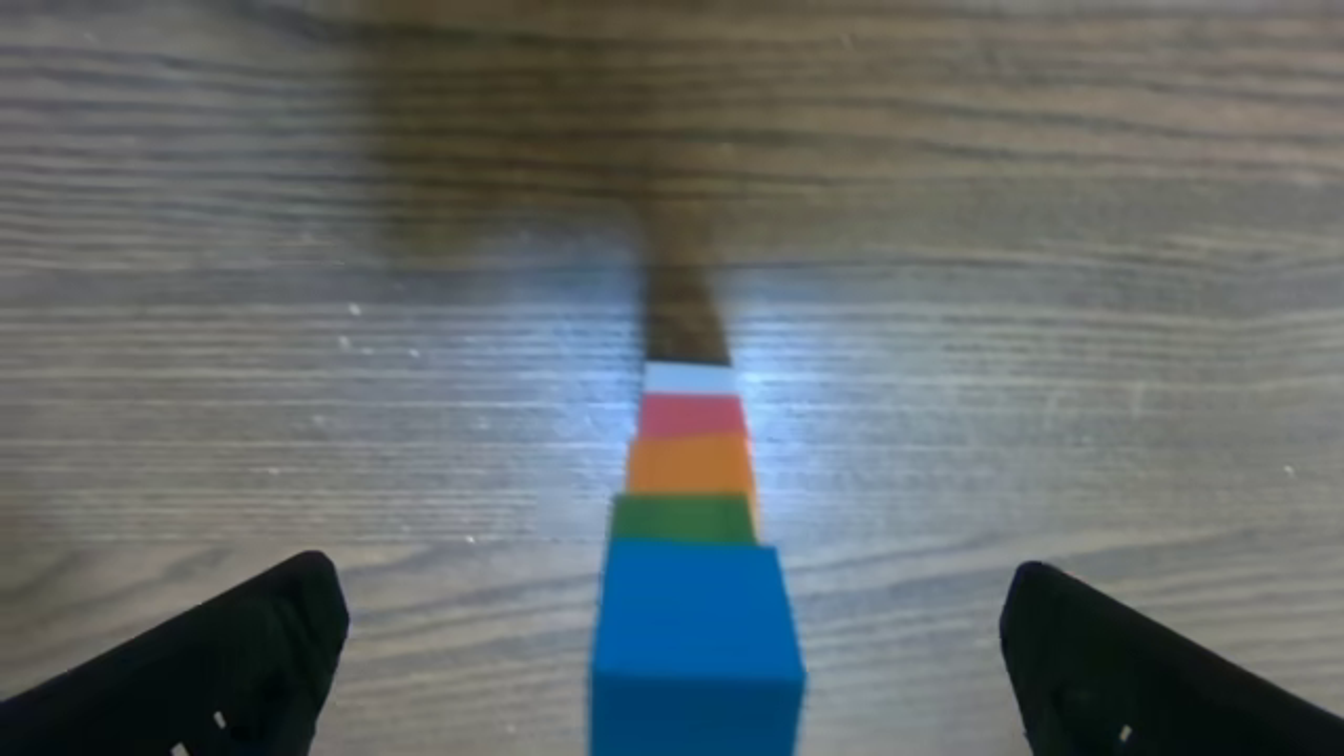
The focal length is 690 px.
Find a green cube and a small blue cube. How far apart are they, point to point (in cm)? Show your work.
Green cube: pixel (702, 517), depth ≈ 11.9 cm
Small blue cube: pixel (702, 591), depth ≈ 10.1 cm
Gap across the image ≈ 0.7 cm
Depth gap = 11.9 - 10.1 = 1.8 cm
Distance = √(gap across the image² + depth gap²) = √(0.7² + 1.8²) = 1.9 cm
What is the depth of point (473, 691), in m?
0.247
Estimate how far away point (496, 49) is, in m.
0.174
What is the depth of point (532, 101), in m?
0.178
